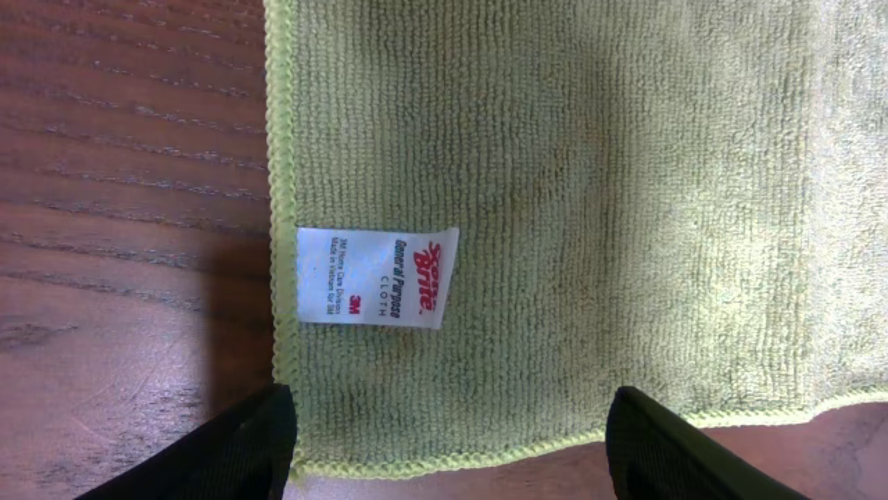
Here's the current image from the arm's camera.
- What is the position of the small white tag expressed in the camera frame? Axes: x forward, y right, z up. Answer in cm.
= (9.9, -1.7, -0.5)
